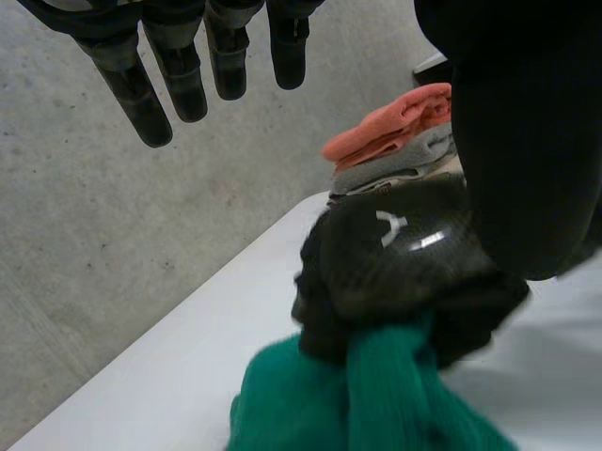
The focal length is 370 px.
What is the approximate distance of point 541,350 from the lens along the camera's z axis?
0.886ft

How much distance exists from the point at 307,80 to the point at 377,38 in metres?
0.548

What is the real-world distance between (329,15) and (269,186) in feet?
2.211

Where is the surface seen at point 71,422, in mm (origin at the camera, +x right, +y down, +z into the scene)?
(-303, 256, 483)

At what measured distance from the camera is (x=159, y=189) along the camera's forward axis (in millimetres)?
709

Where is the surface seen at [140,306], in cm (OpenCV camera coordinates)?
(-28.8, 14.0, 65.6)

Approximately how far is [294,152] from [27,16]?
607 millimetres

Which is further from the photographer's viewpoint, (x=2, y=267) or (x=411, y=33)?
(x=411, y=33)

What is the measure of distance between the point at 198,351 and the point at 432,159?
0.440 m

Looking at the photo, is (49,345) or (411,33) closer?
(49,345)

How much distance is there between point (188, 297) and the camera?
717 millimetres

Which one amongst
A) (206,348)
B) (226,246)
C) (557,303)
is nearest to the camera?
(557,303)

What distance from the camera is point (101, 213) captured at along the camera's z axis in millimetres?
627

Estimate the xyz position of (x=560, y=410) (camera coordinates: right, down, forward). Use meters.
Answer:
(0.161, 0.113, 0.228)

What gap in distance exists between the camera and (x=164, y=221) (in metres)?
0.709

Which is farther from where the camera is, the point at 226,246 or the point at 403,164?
the point at 226,246

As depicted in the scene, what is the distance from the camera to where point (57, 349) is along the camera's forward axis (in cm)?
55.8

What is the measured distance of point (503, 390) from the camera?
0.840ft

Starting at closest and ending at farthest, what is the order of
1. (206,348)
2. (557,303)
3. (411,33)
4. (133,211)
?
(557,303), (206,348), (133,211), (411,33)

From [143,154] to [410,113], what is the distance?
1.587 ft

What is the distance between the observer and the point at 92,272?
0.606 metres

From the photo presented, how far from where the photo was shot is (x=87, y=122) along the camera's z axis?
626 millimetres

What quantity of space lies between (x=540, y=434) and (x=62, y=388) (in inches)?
24.42
